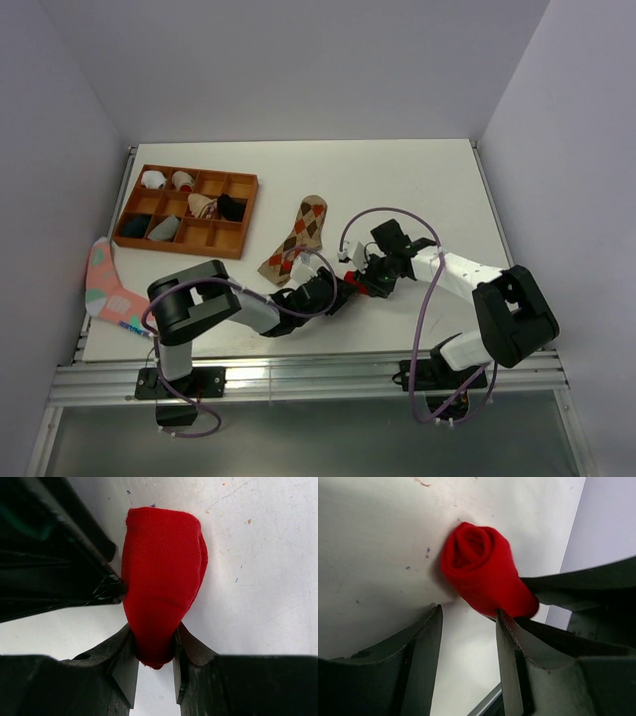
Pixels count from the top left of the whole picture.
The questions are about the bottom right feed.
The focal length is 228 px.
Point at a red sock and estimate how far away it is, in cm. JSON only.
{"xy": [481, 569], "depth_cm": 12.1}
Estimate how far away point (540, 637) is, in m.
0.146
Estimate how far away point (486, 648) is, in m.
0.259
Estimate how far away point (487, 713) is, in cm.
31.8
